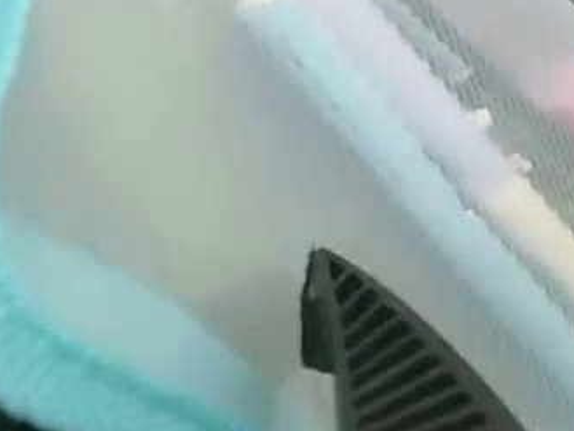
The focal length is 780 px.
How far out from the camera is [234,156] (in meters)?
0.175

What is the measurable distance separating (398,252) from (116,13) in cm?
8.4

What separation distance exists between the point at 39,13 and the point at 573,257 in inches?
5.34

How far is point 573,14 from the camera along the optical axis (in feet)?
0.726

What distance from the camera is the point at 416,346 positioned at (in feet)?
0.344

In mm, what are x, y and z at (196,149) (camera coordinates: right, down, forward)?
(-20, -15, 173)

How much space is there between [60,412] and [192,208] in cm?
8.2

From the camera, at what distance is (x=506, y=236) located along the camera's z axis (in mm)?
187

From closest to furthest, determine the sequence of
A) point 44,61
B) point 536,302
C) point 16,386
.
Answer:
1. point 16,386
2. point 44,61
3. point 536,302

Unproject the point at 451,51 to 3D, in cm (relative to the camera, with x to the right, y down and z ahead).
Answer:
(4.2, -4.2, 20.0)

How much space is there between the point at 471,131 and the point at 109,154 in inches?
3.39

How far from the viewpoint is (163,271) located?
0.163 metres

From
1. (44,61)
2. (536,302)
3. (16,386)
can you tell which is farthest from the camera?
(536,302)

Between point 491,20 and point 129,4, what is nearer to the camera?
point 129,4

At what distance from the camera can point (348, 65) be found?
0.598ft

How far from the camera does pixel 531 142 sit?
0.664ft

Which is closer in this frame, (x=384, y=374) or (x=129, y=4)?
(x=384, y=374)

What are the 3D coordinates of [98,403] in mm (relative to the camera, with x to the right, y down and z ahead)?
(-22, 22, 94)

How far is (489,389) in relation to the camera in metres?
0.096

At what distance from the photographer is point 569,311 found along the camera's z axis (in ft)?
0.624

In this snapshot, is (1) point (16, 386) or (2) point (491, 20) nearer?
(1) point (16, 386)

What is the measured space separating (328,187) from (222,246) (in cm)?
2.9
